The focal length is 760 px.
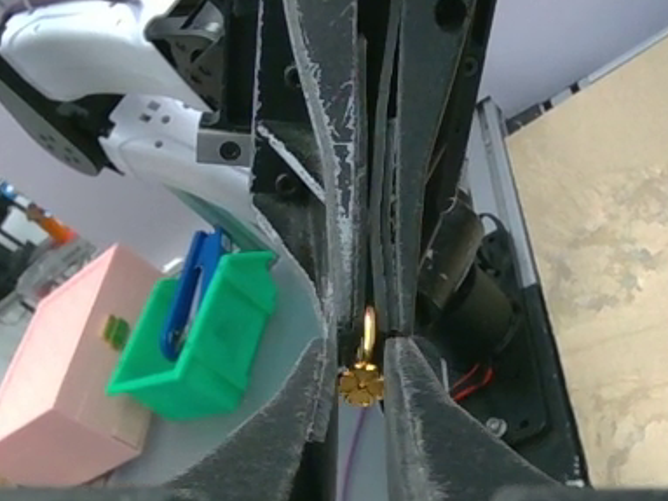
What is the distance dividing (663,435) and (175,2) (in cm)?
35.1

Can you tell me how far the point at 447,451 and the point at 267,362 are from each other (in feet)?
2.177

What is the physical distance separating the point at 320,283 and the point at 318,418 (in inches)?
3.00

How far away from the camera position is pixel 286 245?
0.641 ft

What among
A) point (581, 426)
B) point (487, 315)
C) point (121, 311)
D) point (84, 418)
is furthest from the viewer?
point (121, 311)

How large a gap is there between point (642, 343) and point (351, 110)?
14.78 inches

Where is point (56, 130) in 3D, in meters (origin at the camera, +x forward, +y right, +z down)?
(0.504, -0.180, -0.078)

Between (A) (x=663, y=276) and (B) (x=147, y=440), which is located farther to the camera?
(B) (x=147, y=440)

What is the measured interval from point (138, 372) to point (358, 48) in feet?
2.210

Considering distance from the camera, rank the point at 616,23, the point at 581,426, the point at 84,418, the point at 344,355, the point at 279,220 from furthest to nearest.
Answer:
the point at 84,418, the point at 616,23, the point at 581,426, the point at 279,220, the point at 344,355

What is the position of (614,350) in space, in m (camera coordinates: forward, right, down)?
(0.484, 0.183, 0.065)

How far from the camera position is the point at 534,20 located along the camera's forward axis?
0.694m

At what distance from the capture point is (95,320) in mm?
820

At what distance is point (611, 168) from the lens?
59.1 cm

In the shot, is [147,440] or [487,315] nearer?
[487,315]

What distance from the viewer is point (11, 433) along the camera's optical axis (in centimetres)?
77.0

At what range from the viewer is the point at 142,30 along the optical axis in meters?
0.366

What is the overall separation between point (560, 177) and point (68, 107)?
1.257ft

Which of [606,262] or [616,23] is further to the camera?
[616,23]

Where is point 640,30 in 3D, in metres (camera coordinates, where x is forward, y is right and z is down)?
(0.696, 0.286, -0.205)

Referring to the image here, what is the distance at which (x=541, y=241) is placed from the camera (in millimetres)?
596

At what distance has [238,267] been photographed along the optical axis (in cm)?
76.0

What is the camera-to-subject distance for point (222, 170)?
48.9 centimetres
